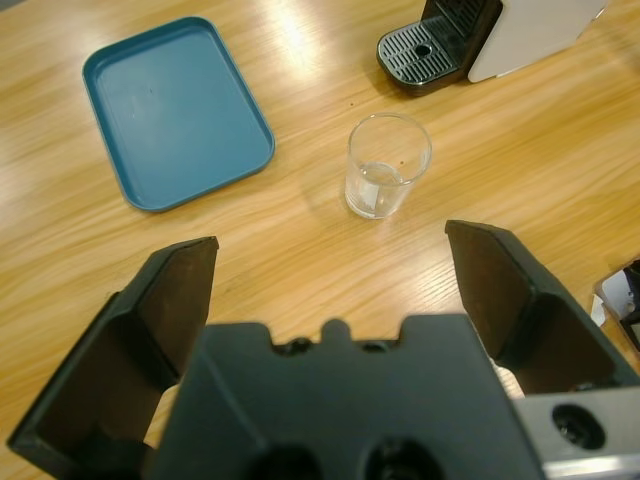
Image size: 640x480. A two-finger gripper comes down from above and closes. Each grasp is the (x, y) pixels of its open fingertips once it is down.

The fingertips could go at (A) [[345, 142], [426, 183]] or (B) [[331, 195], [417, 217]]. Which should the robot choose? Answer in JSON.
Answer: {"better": "A", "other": "slips"}

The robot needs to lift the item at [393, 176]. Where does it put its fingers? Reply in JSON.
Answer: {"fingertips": [[340, 149], [428, 181]]}

